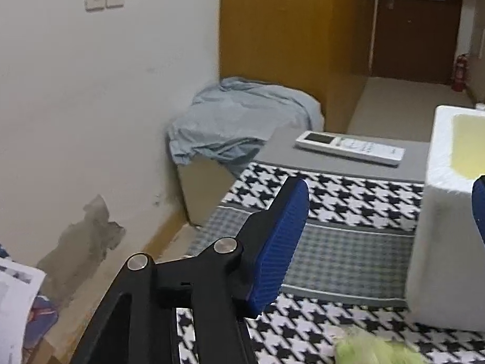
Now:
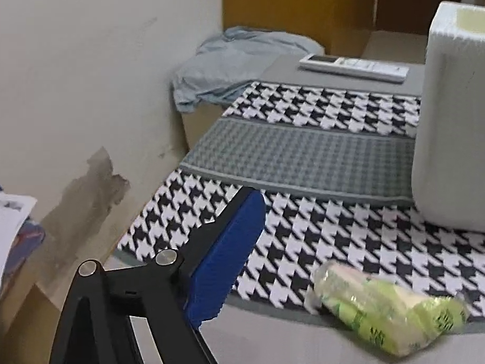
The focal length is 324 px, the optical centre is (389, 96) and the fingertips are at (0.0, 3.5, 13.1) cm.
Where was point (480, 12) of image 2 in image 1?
[474, 119]
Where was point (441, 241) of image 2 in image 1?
[432, 341]
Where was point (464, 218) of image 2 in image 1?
[454, 320]
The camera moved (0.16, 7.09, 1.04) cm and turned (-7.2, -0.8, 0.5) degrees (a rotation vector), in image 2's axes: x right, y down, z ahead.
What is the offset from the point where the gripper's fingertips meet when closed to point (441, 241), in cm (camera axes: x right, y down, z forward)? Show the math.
Same point in image 1: (432, 341)
Lens distortion: too large to triangulate
Estimated depth ≈ 24.5 cm
Right of the camera ≈ 4.3 cm
Down from the camera ≈ 11.9 cm
From the fingertips = (right, down, depth) - fingertips = (4.3, 11.9, 24.5) - (0.0, 3.5, 13.1) = (4.3, 8.4, 11.4) cm
Between the fingers? no
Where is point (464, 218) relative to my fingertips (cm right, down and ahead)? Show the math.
Same point in image 1: (454, 320)
Lens distortion: too large to triangulate
Estimated depth ≈ 24.8 cm
Right of the camera ≈ 6.2 cm
Down from the camera ≈ 10.0 cm
From the fingertips = (right, down, depth) - fingertips = (6.2, 10.0, 24.8) - (0.0, 3.5, 13.1) = (6.2, 6.5, 11.7) cm
Between the fingers? no
